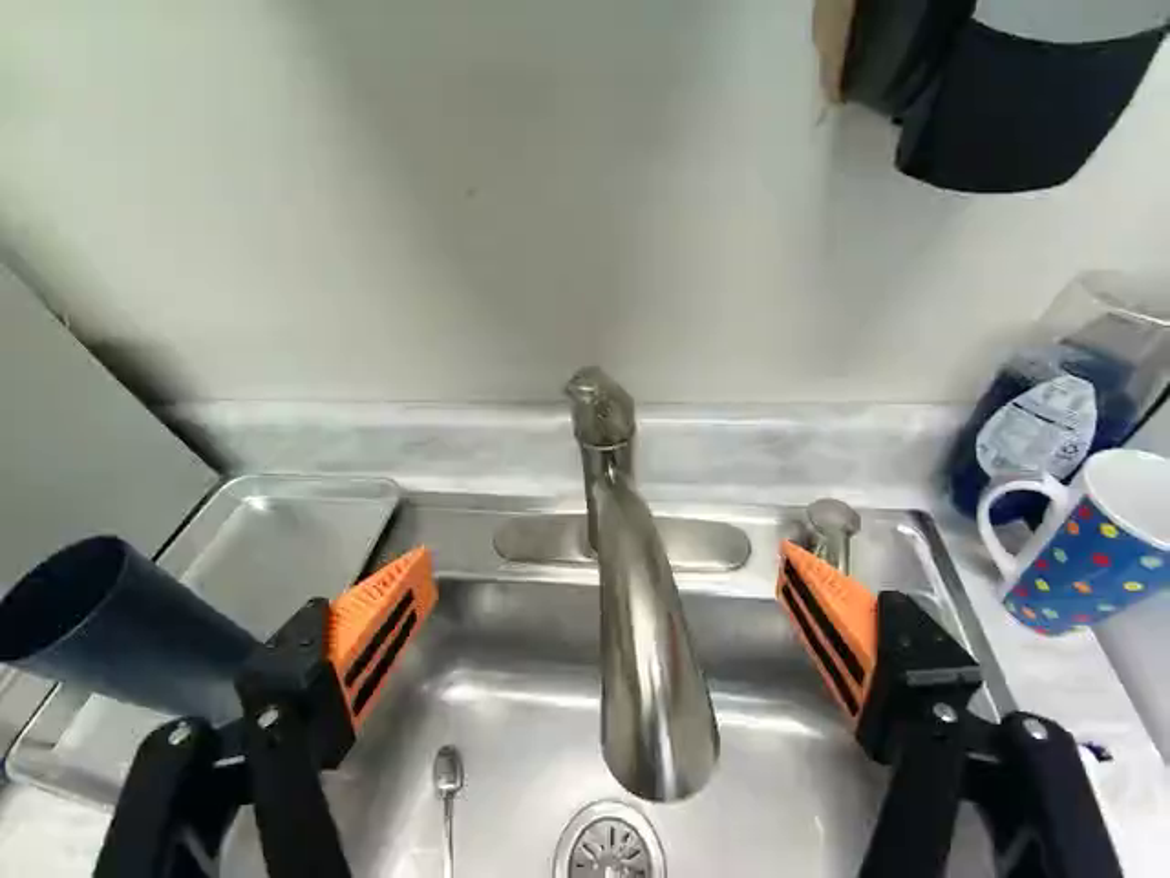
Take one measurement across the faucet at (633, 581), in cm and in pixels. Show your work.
True span ≈ 23.8 cm
Opposite edges: (598, 371), (670, 802)
Span in the image = √((670 − 598)² + (802 − 371)²) = 437 px
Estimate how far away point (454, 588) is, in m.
0.45
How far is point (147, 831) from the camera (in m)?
0.08
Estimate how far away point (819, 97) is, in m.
0.26
